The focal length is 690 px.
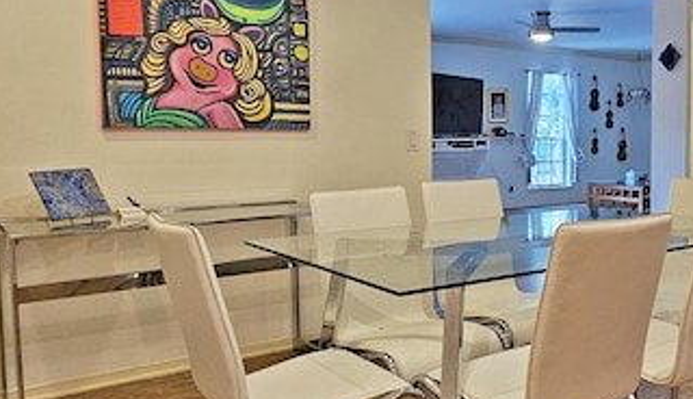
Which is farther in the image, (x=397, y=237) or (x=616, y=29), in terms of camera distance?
(x=616, y=29)

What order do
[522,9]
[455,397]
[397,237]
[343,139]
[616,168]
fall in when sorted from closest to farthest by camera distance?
1. [455,397]
2. [397,237]
3. [343,139]
4. [522,9]
5. [616,168]

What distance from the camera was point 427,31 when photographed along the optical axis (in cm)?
375

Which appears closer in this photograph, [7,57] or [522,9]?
[7,57]

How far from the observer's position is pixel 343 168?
3.55 m

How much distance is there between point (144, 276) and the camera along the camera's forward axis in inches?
112

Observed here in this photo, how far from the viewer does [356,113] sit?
3.56 meters

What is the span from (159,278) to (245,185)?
0.61 metres

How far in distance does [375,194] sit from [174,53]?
113cm

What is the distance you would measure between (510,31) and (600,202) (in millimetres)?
2304

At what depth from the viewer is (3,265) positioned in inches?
110

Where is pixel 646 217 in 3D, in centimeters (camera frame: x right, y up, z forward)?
(67, -4, 148)

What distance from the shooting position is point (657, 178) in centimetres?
507

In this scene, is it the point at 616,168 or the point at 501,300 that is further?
the point at 616,168

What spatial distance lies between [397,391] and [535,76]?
8.33 meters

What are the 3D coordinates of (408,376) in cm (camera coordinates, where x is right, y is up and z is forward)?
(18, -49, 195)

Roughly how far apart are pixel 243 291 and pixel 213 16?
1.29 m

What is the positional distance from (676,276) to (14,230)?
2573 mm

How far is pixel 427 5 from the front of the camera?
3745mm

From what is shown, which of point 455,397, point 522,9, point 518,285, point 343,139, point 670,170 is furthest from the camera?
point 522,9

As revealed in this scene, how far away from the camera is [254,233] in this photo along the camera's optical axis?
336 centimetres

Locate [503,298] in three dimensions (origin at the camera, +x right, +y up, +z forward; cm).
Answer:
(64, -39, 273)

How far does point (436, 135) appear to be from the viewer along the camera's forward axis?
824 centimetres
